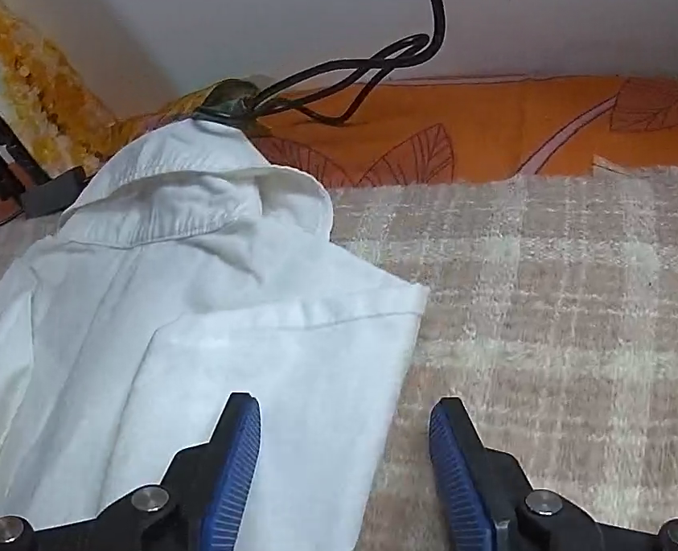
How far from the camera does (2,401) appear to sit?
17.5 centimetres

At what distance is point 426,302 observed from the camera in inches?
6.08

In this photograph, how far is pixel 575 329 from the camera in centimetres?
13.7

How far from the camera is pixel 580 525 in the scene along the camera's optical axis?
6.9 cm

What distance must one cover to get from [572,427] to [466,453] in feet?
0.15

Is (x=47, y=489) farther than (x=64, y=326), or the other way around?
(x=64, y=326)

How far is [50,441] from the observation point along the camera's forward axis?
0.502 ft

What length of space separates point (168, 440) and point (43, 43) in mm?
279

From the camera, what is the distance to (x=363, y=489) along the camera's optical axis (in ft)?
0.40

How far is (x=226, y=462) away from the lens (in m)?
0.10

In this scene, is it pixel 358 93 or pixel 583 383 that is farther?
pixel 358 93

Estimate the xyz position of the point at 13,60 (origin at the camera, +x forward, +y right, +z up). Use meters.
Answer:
(0.240, -0.204, 0.135)

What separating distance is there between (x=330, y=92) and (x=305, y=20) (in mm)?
41

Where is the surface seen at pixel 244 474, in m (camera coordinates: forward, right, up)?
(0.106, -0.022, -0.046)

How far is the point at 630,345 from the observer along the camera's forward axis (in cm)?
12.8

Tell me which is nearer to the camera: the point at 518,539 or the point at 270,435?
the point at 518,539

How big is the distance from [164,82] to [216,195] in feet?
0.48

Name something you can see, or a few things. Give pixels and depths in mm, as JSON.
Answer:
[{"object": "blanket", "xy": [655, 362], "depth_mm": 122}, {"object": "orange sheet", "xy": [574, 120], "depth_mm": 186}]
